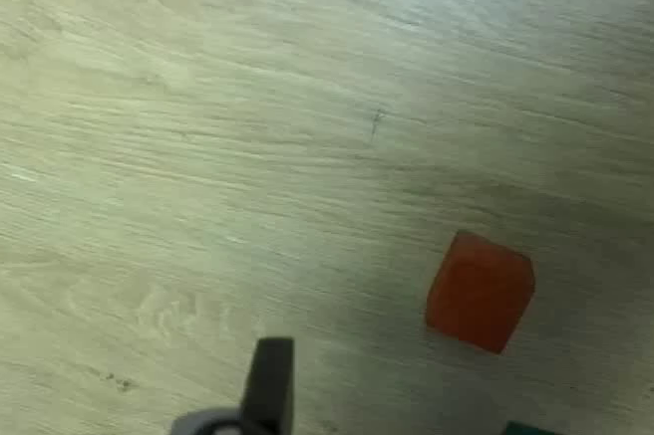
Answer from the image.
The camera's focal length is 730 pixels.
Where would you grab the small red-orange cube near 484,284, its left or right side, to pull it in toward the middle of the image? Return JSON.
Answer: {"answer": "left"}
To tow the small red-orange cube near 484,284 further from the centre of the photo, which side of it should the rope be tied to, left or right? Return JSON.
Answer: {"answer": "right"}
